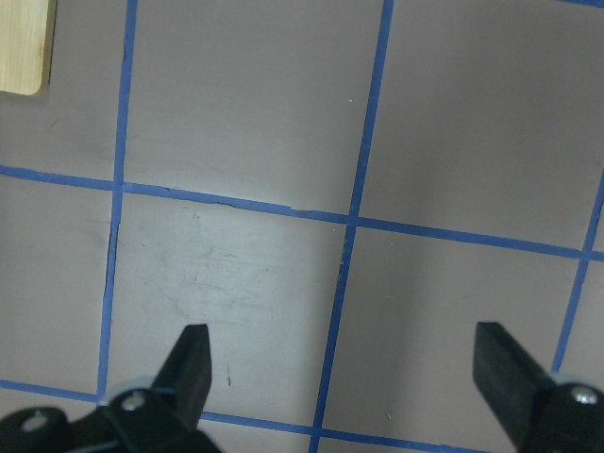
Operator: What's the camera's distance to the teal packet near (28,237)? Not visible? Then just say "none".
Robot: none
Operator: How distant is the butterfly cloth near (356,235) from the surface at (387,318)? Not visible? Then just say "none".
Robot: none
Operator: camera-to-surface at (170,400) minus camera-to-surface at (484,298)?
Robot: Around -34.9 centimetres.
